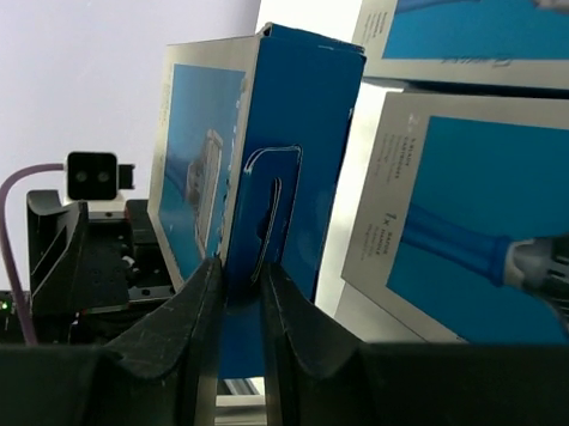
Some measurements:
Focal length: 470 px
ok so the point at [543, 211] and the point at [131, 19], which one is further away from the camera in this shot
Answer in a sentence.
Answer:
Checking the point at [543, 211] against the point at [131, 19], the farther from the camera turns out to be the point at [131, 19].
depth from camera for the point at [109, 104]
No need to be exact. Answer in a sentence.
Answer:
Looking through the camera, the point at [109, 104] is about 746 millimetres away.
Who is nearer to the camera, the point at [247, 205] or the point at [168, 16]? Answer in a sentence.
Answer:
Between the point at [168, 16] and the point at [247, 205], the nearer to the camera turns out to be the point at [247, 205].
